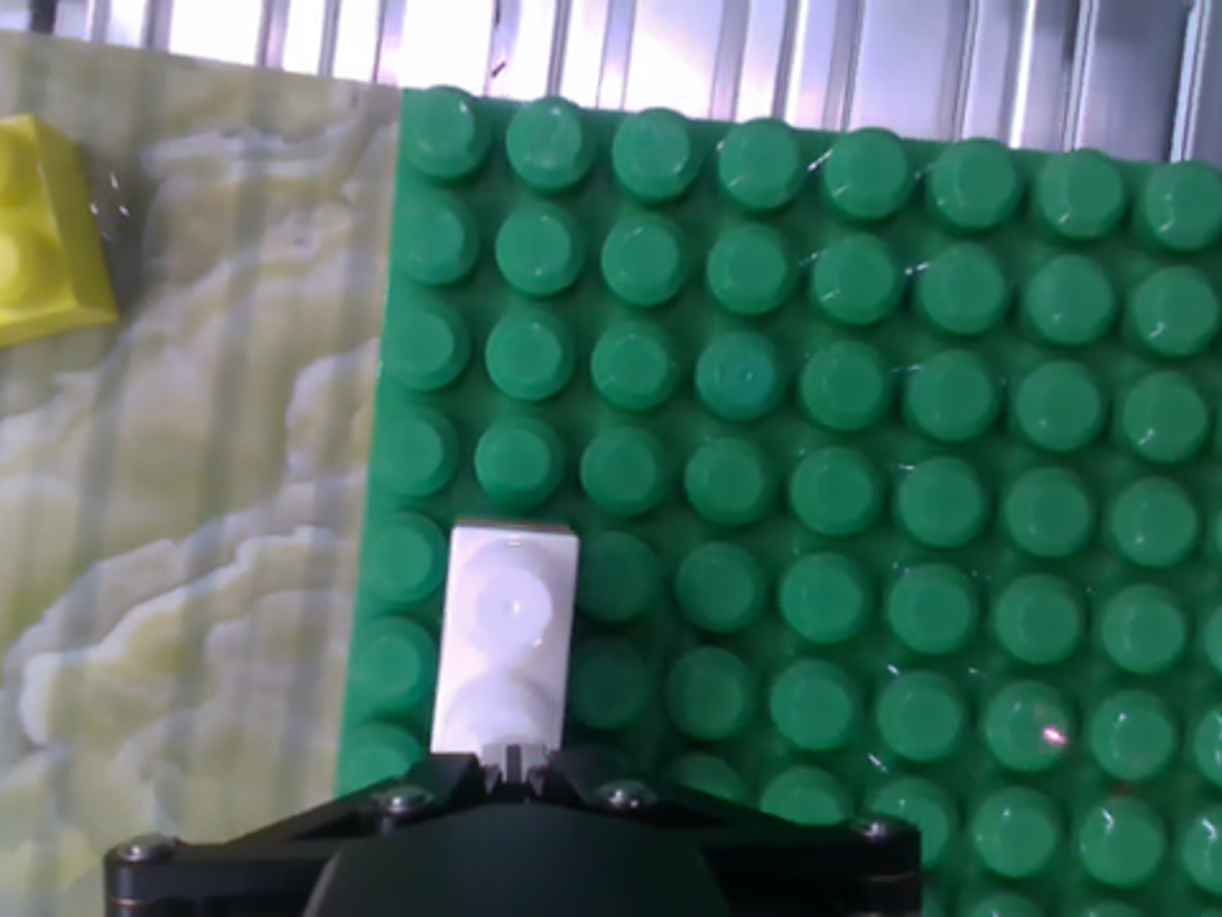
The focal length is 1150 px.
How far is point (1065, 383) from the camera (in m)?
0.35
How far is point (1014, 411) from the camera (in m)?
0.35
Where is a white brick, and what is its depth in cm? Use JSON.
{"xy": [510, 635], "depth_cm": 27.2}
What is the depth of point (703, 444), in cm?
34.2
